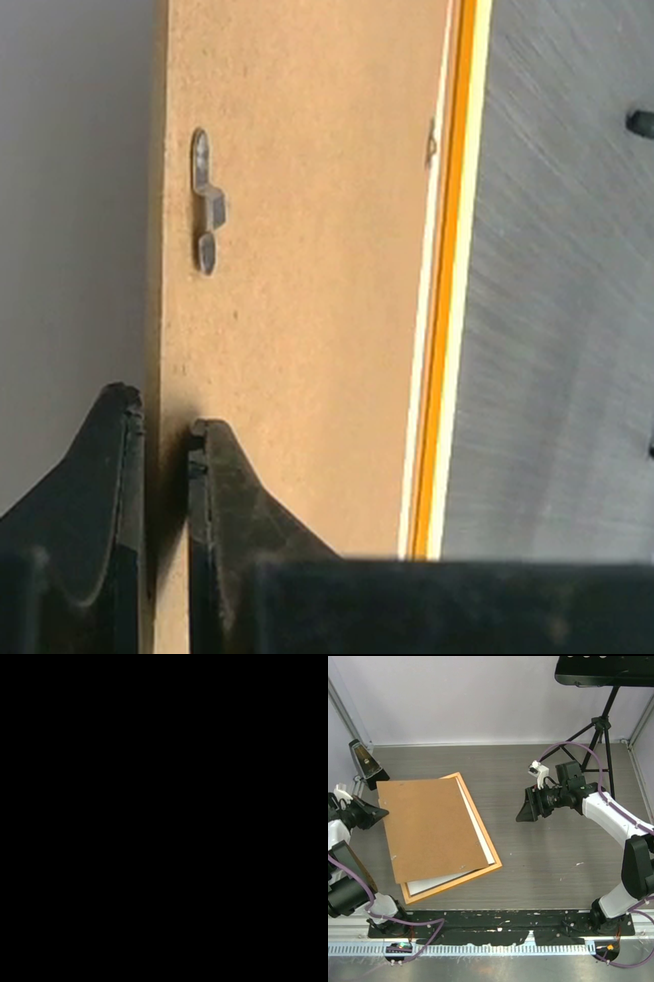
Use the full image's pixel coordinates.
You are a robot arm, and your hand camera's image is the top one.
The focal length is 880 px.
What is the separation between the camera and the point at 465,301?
49.1 cm

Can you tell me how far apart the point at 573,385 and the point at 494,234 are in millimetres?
200

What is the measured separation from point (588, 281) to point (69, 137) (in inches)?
18.76

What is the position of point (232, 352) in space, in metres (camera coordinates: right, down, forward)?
(-0.017, 0.005, 0.157)

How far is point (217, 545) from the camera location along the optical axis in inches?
3.39

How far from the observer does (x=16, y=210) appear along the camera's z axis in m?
0.239

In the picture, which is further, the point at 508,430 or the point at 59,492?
the point at 508,430

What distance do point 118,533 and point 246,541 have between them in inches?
0.56

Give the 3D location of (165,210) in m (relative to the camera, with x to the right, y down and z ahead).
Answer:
(-0.024, -0.017, 0.125)

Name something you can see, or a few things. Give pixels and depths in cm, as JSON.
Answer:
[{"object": "board", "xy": [299, 137], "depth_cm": 18.7}]

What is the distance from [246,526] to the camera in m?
0.092

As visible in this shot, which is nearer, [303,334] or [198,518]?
[198,518]

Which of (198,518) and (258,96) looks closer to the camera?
(198,518)

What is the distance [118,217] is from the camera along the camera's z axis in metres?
0.271

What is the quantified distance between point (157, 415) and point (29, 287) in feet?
0.453

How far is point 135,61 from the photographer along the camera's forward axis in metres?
0.266

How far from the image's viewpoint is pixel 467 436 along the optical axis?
1.729 feet

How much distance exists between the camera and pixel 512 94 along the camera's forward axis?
0.494m
